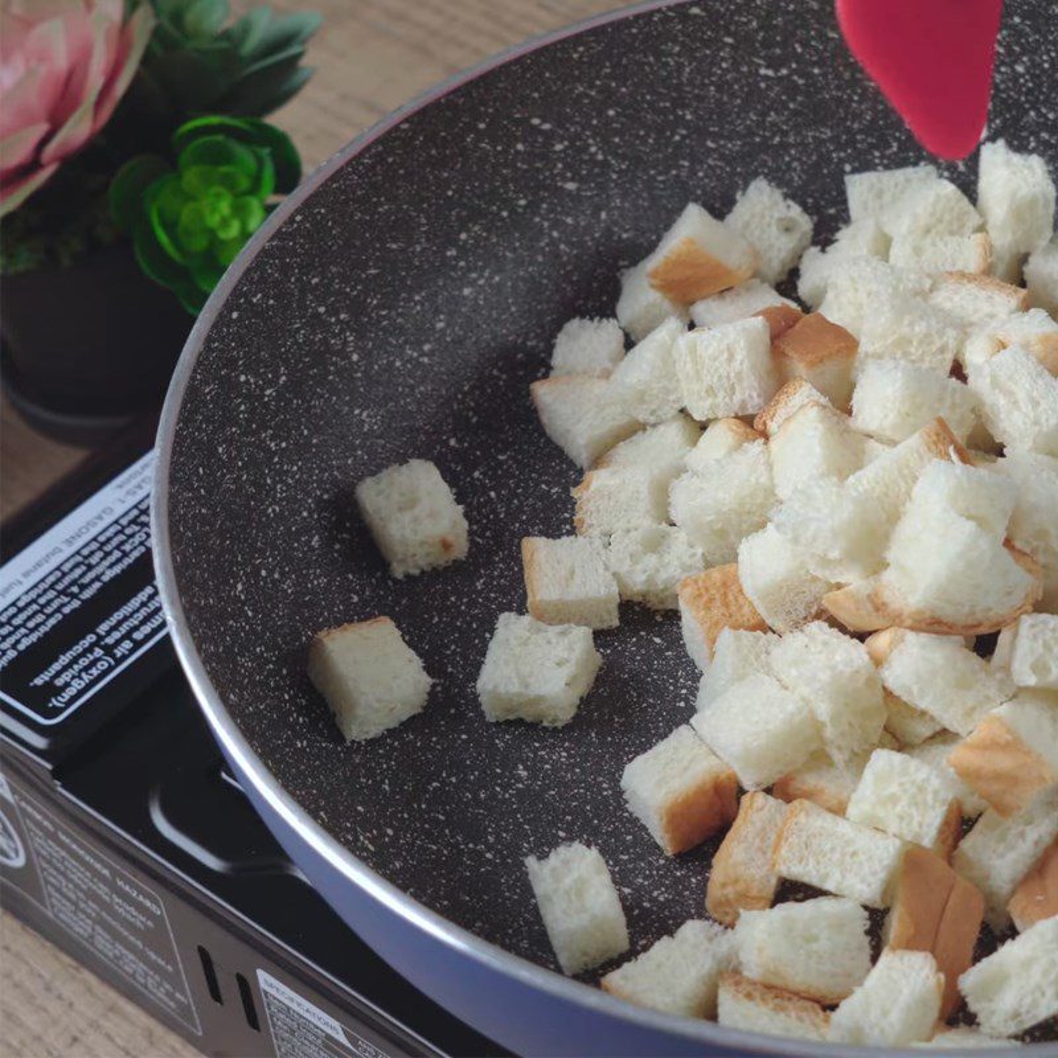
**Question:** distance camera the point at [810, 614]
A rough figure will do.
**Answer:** About 51 cm.

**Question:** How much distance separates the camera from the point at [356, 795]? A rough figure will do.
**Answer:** About 49 cm.

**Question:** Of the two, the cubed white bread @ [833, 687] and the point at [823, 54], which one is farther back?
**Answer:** The point at [823, 54].

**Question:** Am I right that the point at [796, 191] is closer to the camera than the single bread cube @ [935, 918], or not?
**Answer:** Nope.

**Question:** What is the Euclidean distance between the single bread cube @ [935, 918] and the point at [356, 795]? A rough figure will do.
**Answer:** About 12 cm.

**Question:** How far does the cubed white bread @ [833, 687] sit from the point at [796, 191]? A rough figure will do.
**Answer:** About 16 cm.

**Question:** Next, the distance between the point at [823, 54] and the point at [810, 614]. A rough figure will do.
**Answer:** About 16 cm.

